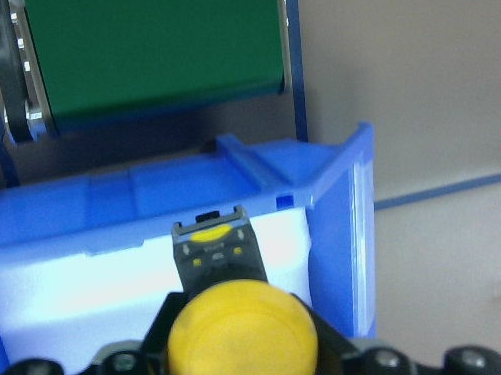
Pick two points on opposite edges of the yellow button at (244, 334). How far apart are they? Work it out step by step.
Real span ≈ 3.9 cm
Edges: (170, 334), (315, 334)
Span in pixels = 315 - 170 = 145 px
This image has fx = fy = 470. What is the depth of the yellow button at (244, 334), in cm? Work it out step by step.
Depth = focal length * real span / span in pixels = 470 * 3.9 / 145 = 12.6 cm
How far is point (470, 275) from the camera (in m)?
0.48
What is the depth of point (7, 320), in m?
0.36
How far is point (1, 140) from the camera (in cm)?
35.3
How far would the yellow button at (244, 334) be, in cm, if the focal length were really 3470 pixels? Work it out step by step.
Depth = focal length * real span / span in pixels = 3470 * 3.9 / 145 = 93.3 cm
